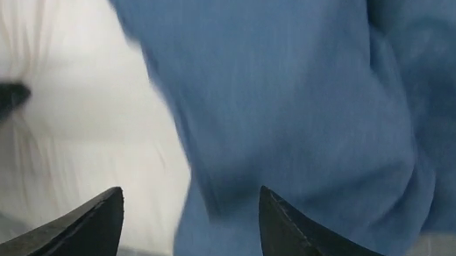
Question: To find the pillow @ [46, 34] in a copy of this photo rotated 180 degrees, should you look on the right or left?
Answer: Right

Question: If the pillowcase @ [282, 78] were removed, would the number of items to the left of the gripper, from the camera's view, go down?
Answer: No

